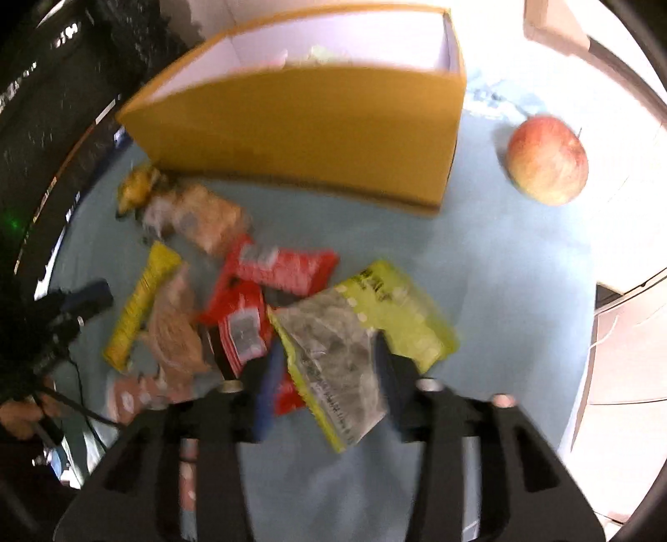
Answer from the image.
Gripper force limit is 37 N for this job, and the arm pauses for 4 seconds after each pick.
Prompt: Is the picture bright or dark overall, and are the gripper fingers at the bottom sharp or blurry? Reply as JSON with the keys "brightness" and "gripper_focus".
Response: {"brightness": "bright", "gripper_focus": "blurry"}

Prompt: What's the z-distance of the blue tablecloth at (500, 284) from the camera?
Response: 15.4 centimeters.

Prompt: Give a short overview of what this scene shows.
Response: A two-fingered black gripper is held over a surface covered in blue-grey material, with a group of packets in red, green, yellow and clear wrapping in front of it. An open yellow-brown box stands behind the packets, and a piece of red and yellow fruit sits off to the right.

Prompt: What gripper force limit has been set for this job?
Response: The gripper force limit is set to 37 N.

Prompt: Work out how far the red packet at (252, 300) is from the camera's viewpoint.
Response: 15.4 centimeters.

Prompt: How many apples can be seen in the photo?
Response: There is one apple in the photo.

